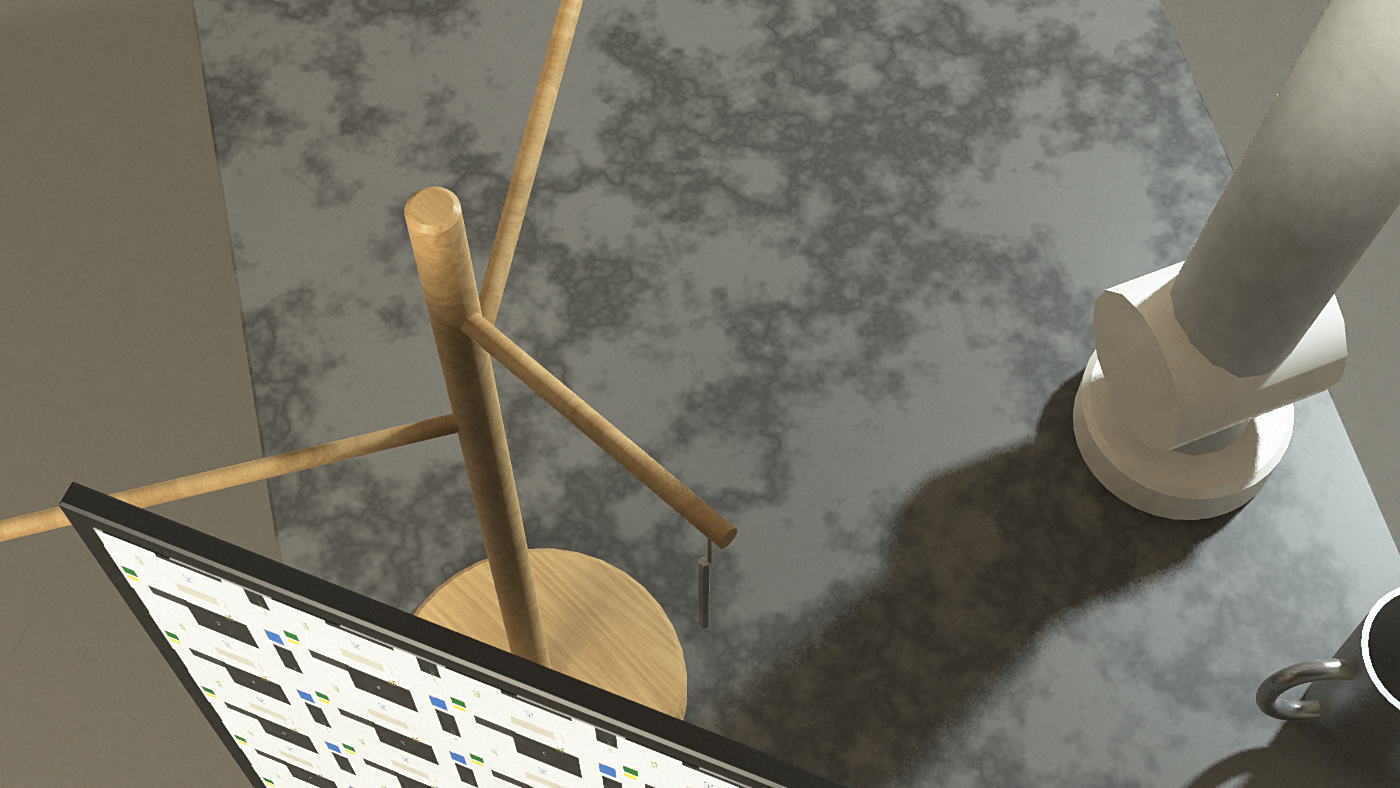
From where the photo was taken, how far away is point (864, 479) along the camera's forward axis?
1089mm

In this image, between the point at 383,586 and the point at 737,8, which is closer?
the point at 383,586

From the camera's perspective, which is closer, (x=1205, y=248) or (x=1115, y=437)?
(x=1205, y=248)

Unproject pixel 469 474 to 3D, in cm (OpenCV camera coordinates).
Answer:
(-9.0, 3.1, 78.4)

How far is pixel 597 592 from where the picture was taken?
3.425ft

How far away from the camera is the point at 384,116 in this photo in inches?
47.20

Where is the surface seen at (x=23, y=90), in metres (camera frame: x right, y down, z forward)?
(-0.727, -0.326, 2.159)

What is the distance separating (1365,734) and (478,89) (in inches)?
24.43

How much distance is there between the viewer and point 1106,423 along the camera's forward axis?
1.066m

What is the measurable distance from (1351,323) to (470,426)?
58.60 inches

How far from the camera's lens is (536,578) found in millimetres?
1048

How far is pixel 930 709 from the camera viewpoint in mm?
1030

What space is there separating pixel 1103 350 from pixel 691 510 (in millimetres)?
464

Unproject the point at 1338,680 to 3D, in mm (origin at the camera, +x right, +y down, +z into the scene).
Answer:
(308, 138, 969)

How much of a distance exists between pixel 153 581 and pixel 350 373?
526 mm

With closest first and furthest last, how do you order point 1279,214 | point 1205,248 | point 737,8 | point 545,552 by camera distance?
point 1279,214 → point 1205,248 → point 545,552 → point 737,8

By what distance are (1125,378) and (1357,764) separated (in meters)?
0.221

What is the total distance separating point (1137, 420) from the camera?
3.363ft

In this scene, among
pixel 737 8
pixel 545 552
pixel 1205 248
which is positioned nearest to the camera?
pixel 1205 248

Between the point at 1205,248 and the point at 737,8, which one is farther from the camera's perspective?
the point at 737,8

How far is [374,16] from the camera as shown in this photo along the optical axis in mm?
1233

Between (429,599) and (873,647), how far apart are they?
232 mm

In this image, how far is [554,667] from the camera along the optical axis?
1.025 meters
